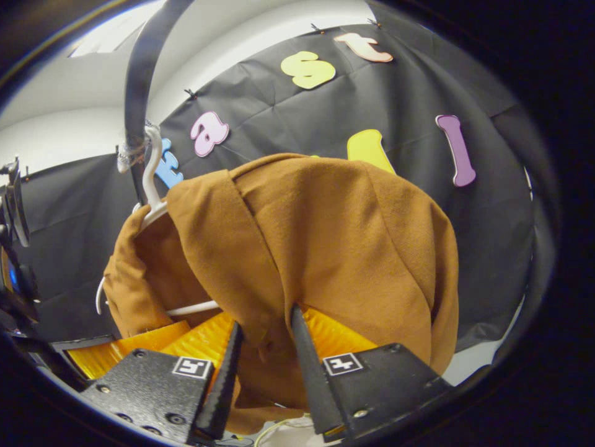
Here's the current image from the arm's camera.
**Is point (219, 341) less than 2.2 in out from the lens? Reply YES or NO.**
NO

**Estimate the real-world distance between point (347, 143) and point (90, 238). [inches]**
Approx. 47.8 in

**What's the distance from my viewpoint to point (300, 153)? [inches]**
Approx. 25.7 in

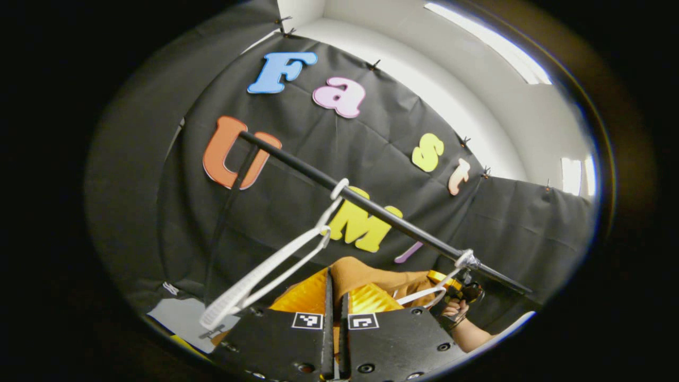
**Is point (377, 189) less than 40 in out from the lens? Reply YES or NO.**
YES

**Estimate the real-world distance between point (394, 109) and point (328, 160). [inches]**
Approx. 16.1 in

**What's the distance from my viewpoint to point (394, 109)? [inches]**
Approx. 25.3 in

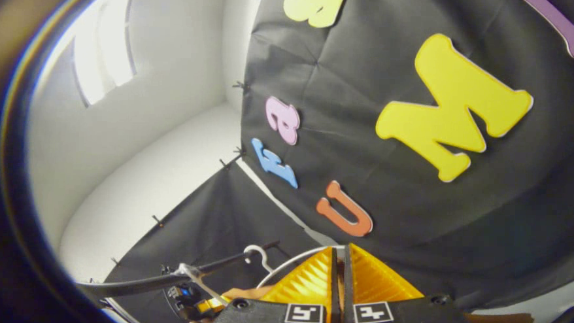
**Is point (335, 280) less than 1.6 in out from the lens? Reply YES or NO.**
NO

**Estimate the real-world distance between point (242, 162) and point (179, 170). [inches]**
Approx. 37.3 in

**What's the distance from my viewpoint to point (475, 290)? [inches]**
Approx. 20.5 in

